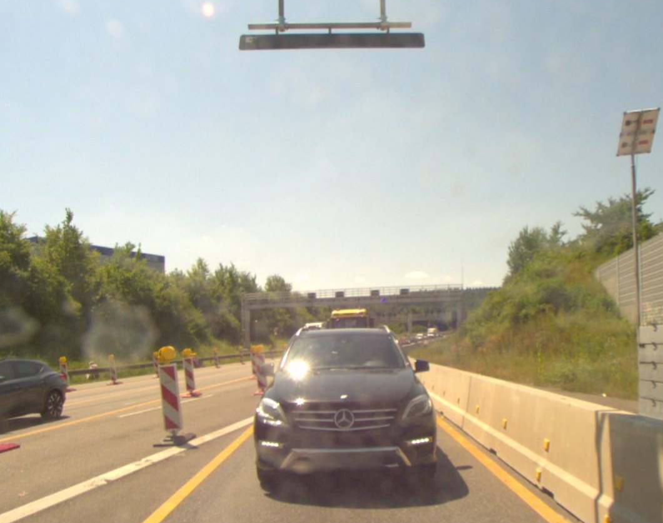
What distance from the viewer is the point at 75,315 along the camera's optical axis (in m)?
42.2

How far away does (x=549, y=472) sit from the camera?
5.21 metres

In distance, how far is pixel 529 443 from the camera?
231 inches

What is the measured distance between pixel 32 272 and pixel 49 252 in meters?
5.57

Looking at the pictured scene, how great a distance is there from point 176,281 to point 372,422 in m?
72.1

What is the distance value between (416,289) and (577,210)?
2238 cm

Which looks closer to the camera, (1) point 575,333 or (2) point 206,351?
(1) point 575,333

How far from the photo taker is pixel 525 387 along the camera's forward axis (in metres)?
17.8

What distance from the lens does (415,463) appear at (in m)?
5.77

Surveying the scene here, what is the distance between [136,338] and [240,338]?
2416cm

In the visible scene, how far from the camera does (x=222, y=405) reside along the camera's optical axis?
1545cm

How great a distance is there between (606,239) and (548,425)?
44354mm

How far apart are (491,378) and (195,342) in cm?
4330

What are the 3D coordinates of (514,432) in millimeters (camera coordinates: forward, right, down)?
(6387, 2129, 2000)

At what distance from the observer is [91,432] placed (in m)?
11.4

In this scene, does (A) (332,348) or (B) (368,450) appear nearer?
(B) (368,450)

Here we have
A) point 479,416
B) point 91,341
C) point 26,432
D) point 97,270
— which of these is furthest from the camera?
point 97,270

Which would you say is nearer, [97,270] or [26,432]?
[26,432]

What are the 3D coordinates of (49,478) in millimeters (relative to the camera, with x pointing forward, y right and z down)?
(7183, -3734, 2871)

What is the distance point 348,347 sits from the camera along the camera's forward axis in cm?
768

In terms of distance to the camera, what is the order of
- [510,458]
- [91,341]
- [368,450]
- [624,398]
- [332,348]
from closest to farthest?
[368,450] → [510,458] → [332,348] → [624,398] → [91,341]

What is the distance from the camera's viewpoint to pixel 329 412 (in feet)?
18.6

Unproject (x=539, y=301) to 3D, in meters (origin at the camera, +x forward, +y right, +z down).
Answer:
(32.97, 12.07, 2.43)
